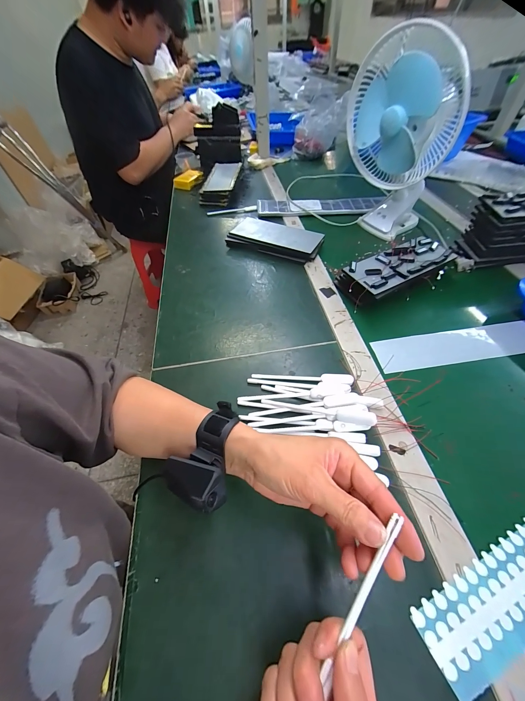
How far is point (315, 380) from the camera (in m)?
0.379
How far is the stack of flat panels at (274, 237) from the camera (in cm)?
60.4
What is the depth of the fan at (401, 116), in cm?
52.5
